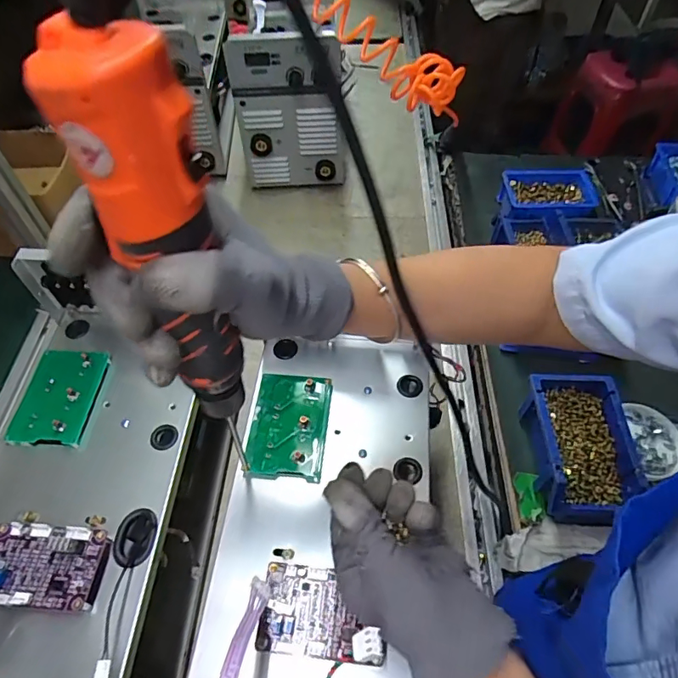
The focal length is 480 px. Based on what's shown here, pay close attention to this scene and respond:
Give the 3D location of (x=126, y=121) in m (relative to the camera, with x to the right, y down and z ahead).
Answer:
(-0.066, -0.068, 0.151)

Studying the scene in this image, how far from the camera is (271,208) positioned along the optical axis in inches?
38.07

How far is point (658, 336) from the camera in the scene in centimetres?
28.4

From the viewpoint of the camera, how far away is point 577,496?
1.784 feet

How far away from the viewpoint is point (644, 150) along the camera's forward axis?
79.52 inches

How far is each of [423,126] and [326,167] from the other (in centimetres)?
32.1

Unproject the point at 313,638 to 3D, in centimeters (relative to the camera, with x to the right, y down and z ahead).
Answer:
(-1.8, 21.9, 35.4)

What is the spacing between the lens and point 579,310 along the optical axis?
32.1 cm

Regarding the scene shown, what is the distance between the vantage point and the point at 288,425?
1.534ft

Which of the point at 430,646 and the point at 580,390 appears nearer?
the point at 430,646

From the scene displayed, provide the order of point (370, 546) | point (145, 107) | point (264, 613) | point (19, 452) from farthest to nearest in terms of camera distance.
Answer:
point (19, 452)
point (264, 613)
point (370, 546)
point (145, 107)

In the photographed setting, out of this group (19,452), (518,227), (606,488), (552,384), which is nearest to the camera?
(19,452)

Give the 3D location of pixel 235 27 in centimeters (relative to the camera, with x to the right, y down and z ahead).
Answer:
(-27.0, -81.5, 126.7)

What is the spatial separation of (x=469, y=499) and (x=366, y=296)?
40.1 cm

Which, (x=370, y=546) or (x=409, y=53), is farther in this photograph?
(x=409, y=53)

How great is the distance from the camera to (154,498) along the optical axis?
1.667 feet

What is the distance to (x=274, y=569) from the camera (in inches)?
15.12

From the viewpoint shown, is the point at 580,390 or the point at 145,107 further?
the point at 580,390

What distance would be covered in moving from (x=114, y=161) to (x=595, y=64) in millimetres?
2186

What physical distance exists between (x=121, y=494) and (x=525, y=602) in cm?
41.5

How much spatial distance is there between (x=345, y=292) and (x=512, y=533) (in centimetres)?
42.8

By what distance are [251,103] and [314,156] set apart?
143 mm

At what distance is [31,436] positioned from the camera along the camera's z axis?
467 millimetres
